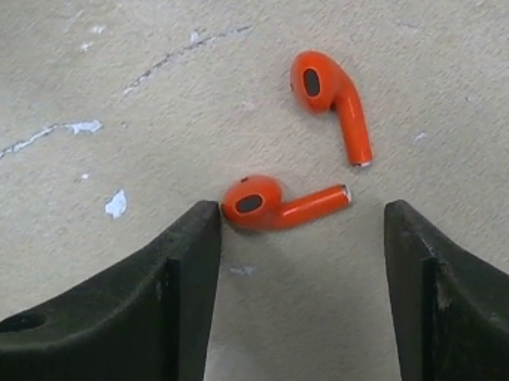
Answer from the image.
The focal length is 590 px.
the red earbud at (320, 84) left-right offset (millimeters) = right by 5
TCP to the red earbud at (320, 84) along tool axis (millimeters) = 18
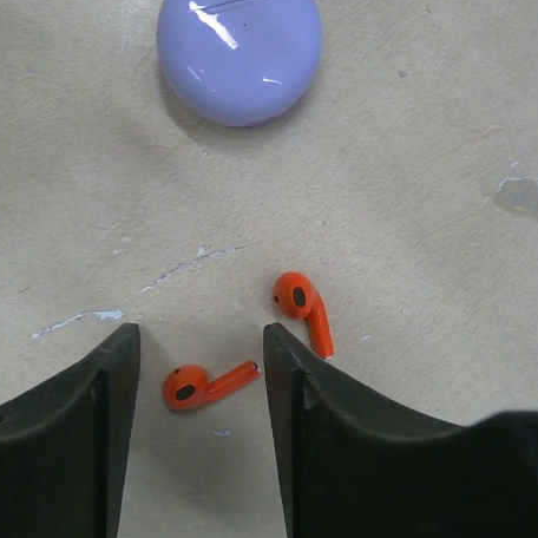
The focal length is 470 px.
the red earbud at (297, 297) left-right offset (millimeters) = right by 30
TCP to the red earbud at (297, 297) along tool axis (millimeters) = 7
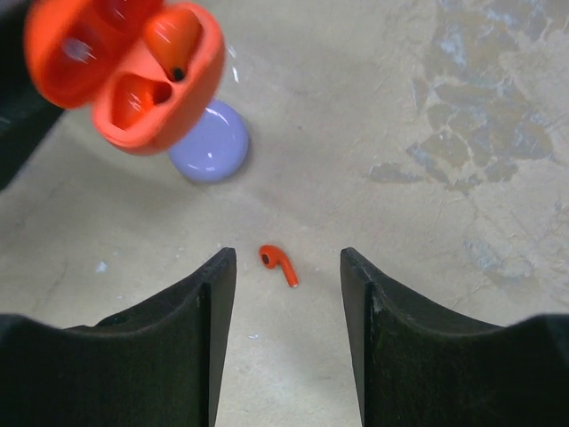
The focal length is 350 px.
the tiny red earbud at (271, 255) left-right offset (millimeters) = left by 11
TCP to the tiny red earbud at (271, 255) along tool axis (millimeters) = 37
